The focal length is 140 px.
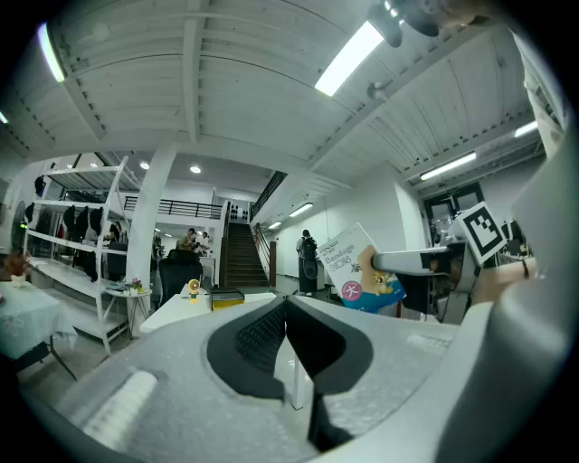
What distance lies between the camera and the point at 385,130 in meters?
1.593

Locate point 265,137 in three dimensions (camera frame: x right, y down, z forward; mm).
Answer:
(-349, -1484, 1946)

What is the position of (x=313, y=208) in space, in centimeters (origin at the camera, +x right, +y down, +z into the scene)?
(85.7, -70.2, 438.6)

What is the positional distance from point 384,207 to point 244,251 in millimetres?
4669

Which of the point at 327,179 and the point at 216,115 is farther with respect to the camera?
the point at 327,179

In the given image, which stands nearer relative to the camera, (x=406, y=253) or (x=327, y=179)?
(x=406, y=253)

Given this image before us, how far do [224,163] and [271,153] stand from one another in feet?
17.415

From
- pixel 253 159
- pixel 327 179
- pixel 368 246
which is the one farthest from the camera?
pixel 327 179

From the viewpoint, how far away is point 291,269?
5301 mm

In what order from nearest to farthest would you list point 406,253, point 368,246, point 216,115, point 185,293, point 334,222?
point 406,253 → point 368,246 → point 185,293 → point 216,115 → point 334,222

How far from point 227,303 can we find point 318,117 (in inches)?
91.95

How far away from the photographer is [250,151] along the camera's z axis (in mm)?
2042

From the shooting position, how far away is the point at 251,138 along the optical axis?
1.954m

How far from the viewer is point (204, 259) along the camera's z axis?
3202 mm

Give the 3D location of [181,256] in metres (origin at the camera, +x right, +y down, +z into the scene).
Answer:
(-1.277, 0.322, 1.397)

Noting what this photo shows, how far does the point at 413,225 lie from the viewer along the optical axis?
230.7cm

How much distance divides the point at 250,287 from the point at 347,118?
4.174 metres

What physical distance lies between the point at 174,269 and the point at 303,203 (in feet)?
12.622

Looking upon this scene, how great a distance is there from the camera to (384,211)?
7.672ft

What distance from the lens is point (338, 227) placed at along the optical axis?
3.394 metres

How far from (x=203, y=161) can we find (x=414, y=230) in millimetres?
8324

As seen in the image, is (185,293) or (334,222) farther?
(334,222)

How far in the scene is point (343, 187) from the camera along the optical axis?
3.302m
